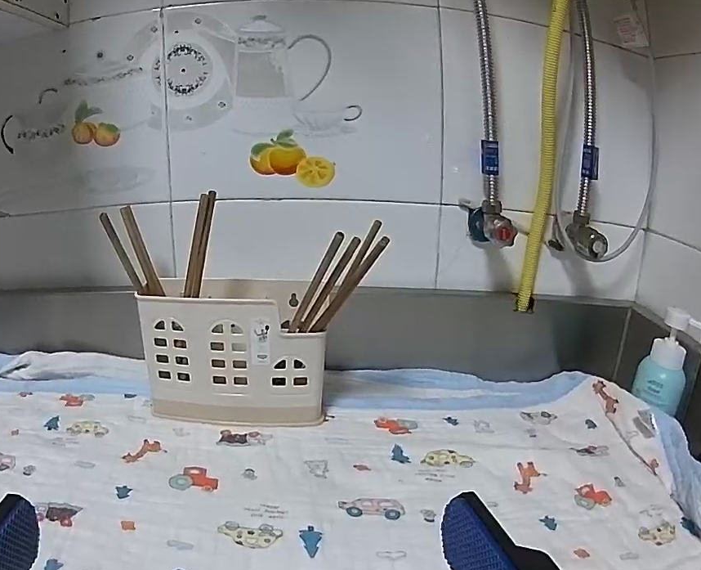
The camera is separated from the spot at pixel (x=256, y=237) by 24.1 inches.
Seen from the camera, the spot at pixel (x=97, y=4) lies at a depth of 19.9 inches.
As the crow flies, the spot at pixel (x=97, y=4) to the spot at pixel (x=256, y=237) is 14.6 inches.
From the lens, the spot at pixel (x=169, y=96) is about 21.8 inches away.
